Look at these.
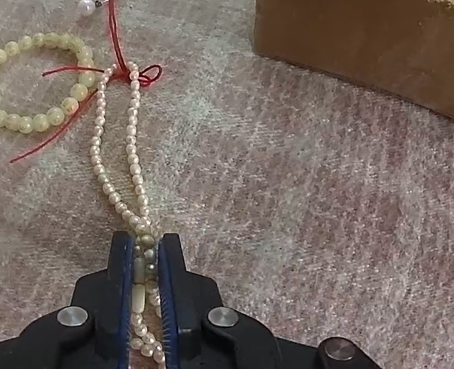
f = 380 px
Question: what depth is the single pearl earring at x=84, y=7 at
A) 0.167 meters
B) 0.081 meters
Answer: A) 0.167 meters

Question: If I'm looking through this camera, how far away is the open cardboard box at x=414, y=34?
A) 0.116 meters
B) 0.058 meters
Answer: A) 0.116 meters

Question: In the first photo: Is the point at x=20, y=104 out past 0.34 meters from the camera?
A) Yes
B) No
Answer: B) No

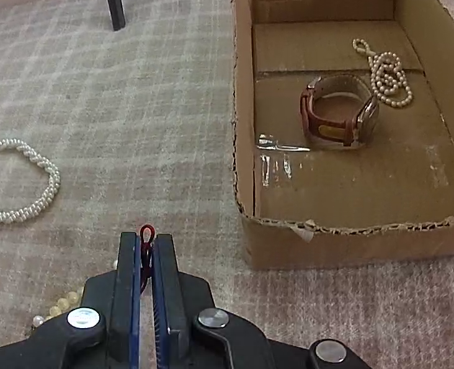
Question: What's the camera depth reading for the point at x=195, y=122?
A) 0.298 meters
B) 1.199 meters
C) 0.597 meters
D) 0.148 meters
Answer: A) 0.298 meters

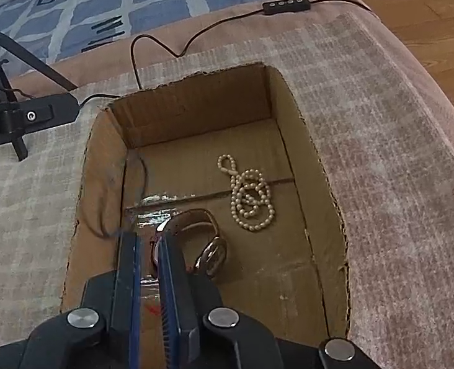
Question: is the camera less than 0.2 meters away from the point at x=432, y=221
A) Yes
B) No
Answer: B) No

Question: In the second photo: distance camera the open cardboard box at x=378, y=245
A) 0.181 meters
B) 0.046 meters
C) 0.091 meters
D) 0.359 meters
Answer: A) 0.181 meters

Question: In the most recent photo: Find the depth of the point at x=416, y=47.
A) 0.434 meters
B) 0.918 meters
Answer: B) 0.918 meters

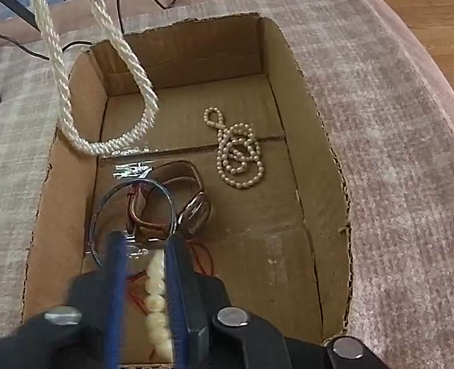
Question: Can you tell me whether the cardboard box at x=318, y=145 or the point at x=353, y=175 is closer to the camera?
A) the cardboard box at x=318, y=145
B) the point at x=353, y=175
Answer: A) the cardboard box at x=318, y=145

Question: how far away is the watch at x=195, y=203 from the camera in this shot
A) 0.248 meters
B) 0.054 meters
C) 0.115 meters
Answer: A) 0.248 meters

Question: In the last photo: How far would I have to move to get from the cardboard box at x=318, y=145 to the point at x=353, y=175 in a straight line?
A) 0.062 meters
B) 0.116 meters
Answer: A) 0.062 meters

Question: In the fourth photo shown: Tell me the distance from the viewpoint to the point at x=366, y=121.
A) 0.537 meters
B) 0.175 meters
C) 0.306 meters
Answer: C) 0.306 meters

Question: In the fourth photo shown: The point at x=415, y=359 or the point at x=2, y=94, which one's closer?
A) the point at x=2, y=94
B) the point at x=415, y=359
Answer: B) the point at x=415, y=359

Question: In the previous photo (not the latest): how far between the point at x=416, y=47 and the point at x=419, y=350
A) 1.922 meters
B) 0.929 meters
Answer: B) 0.929 meters

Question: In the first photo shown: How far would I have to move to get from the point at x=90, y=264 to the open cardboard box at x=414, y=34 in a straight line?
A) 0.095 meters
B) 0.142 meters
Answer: B) 0.142 meters

